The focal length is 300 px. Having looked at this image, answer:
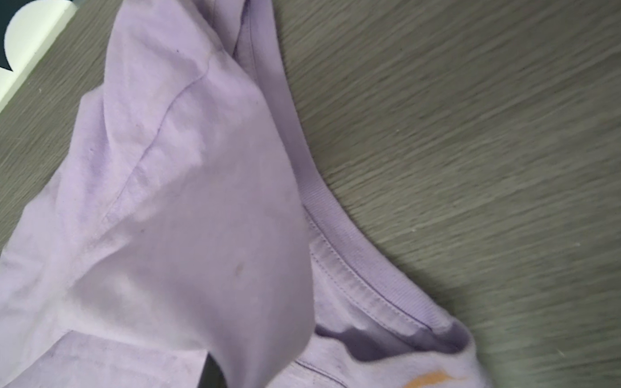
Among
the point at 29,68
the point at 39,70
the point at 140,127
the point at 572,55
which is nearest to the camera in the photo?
the point at 572,55

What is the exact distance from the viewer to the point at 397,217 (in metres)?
0.151

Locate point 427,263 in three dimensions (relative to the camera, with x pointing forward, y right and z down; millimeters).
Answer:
(149, 51, 30)

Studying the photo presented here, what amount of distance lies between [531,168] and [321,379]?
0.436 feet

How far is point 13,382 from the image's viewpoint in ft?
0.840

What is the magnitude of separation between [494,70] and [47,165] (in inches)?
12.31

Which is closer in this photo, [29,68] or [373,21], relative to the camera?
[373,21]

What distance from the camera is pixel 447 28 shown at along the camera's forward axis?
0.144 metres

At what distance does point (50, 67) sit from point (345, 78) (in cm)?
24.4

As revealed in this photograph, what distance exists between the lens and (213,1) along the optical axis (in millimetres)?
155

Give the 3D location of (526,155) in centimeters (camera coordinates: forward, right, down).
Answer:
(13.9, 8.2, -1.4)

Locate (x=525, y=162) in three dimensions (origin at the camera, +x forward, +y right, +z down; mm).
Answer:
(139, 81, -11)

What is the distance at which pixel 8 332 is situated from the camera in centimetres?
23.3

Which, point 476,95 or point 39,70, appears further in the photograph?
point 39,70

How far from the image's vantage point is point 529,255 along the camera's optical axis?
14.0 centimetres

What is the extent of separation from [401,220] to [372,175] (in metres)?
0.024

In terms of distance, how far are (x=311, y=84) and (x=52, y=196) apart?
8.92 inches

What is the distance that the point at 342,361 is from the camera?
0.159 m

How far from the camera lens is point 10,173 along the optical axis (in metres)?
0.238

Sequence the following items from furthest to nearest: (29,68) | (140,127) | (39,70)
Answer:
(29,68), (39,70), (140,127)

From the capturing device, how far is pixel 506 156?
0.140 meters

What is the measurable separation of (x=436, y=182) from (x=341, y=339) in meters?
0.086

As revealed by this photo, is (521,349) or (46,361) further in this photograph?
(46,361)
